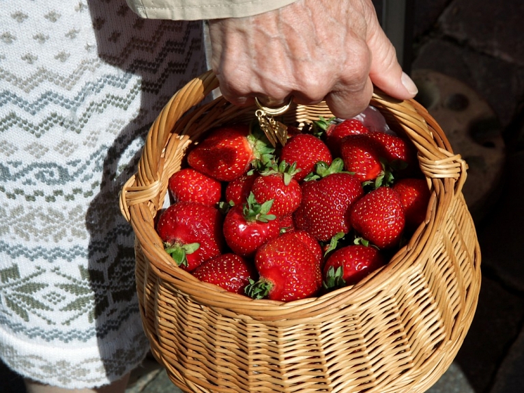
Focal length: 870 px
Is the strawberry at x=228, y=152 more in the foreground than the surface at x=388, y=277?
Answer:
no
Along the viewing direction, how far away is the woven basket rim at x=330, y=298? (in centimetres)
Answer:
40.0 centimetres
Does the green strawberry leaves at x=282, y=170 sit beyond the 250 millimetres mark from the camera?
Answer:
yes
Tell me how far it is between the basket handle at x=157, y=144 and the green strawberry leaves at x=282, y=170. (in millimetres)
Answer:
82 millimetres
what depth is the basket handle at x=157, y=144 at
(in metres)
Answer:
0.443 metres
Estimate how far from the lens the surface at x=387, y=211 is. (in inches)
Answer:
18.0 inches
